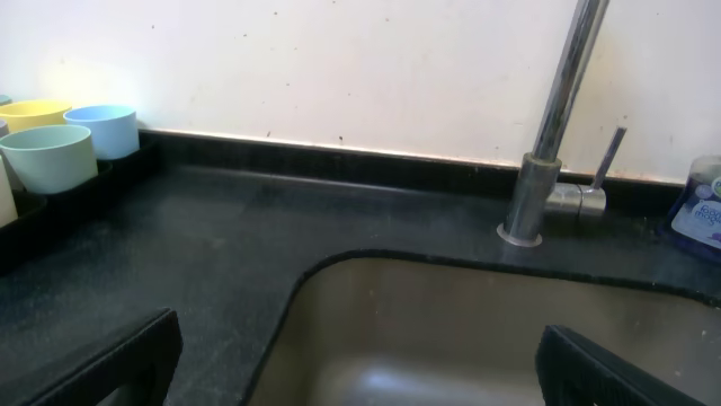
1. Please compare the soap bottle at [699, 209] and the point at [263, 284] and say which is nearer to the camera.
The point at [263, 284], by the look of it.
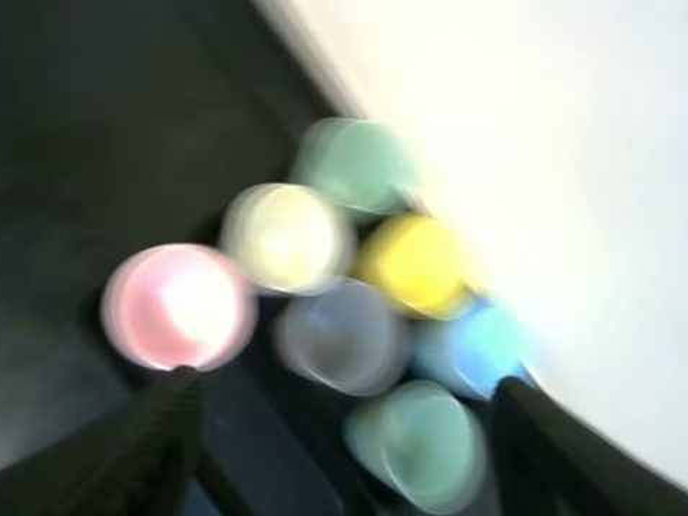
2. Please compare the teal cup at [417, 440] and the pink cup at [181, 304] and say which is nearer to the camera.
The pink cup, by the look of it.
